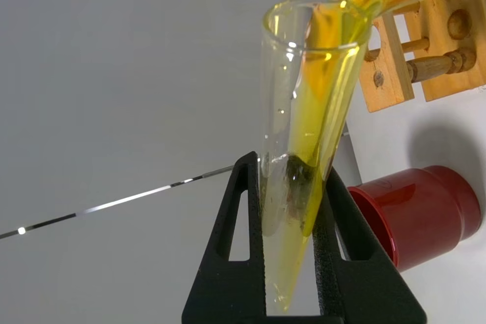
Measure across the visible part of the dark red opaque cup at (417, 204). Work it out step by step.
Physical span: about 7.3 cm
Opposite edges: (402, 171), (439, 254)
Apparent span = sqrt((439 - 402)^2 + (254 - 171)^2) = 91 px
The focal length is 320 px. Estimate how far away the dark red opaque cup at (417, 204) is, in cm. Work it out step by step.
Distance = focal length * physical span / apparent span = 320 * 7.3 / 91 = 25.7 cm
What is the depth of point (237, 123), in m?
0.393
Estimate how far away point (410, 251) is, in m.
0.237
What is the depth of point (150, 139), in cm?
36.9
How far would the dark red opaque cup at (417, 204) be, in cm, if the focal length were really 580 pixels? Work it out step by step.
Distance = focal length * physical span / apparent span = 580 * 7.3 / 91 = 46.5 cm
